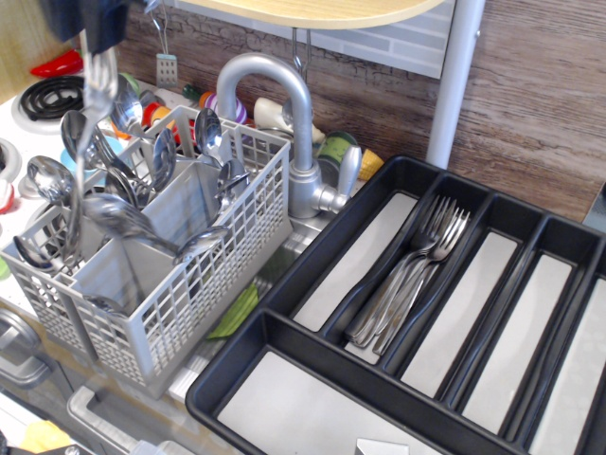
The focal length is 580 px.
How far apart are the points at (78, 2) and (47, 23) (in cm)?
2.4
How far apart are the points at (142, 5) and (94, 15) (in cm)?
3.1
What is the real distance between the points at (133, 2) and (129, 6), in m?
0.024
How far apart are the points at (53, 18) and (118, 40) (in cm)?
3.9
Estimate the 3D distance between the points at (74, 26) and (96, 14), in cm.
4.4
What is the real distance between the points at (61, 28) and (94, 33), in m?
0.031
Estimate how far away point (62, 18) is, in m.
0.354
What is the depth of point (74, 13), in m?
0.361
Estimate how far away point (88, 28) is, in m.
0.341
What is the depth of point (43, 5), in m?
0.343
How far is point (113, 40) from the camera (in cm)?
36.0
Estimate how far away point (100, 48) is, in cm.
34.8
